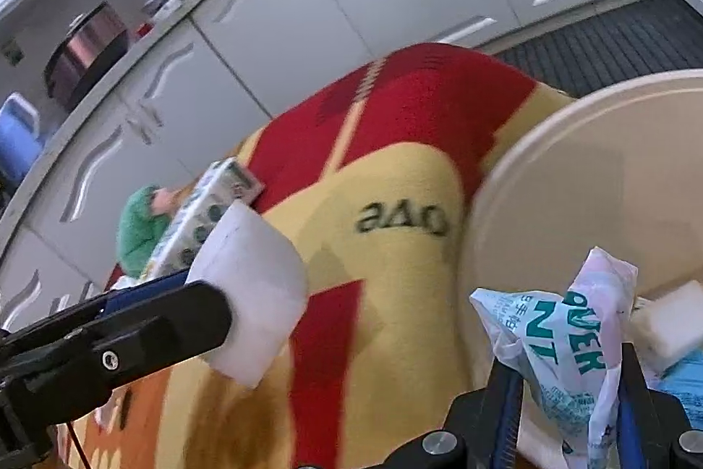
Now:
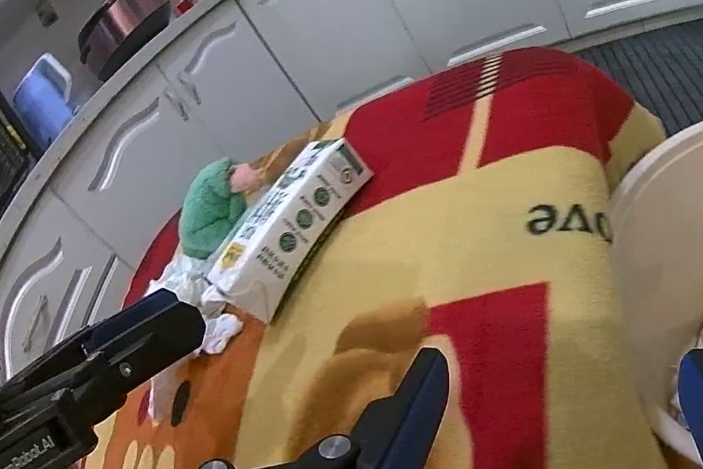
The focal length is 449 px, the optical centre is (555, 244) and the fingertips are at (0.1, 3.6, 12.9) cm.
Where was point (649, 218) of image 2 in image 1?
[531, 204]
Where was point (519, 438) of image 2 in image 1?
[325, 433]
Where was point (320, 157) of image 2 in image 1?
[214, 176]
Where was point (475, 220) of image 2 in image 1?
[323, 223]
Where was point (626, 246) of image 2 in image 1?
[501, 236]
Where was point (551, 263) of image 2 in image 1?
[369, 260]
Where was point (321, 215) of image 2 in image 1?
[215, 230]
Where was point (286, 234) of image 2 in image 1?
[185, 250]
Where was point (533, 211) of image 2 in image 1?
[365, 210]
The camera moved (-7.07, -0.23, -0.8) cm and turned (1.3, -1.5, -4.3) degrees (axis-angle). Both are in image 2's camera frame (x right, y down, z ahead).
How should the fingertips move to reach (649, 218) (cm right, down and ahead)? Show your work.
Match in image 1: (531, 204)
Lens distortion: small
Corrected for the turn = (531, 204) rotated by (-1.3, 1.5, 4.3) degrees = (545, 213)
Parallax in x = 545 − 649 = -104 px
Pixels from centre = 545 − 555 = -10 px
Depth = (focal length × move right − pixels from centre × move ahead) ÷ parallax = (449 × (-7.07) − (-10) × (-0.8)) ÷ (-104) = (-3174.43 − 8) ÷ (-104) = -3182.43 ÷ (-104) = 30.6 cm
Right of the camera ≈ 6.6 cm
Down from the camera ≈ -1.8 cm
Offset = (right, down, depth) − fingertips = (6.6, -1.8, 30.6) − (0.1, 3.6, 12.9) = (6.5, -5.4, 17.7) cm
Is that point where the fingertips would close? no
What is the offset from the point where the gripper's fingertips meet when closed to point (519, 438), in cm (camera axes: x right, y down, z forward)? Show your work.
Match in image 1: (325, 433)
Lens distortion: too large to triangulate
Estimated depth ≈ 14.1 cm
Right of the camera ≈ -1.2 cm
Down from the camera ≈ 6.5 cm
Offset = (right, down, depth) − fingertips = (-1.2, 6.5, 14.1) − (0.1, 3.6, 12.9) = (-1.3, 2.9, 1.2) cm
Is that point where the fingertips would close? no
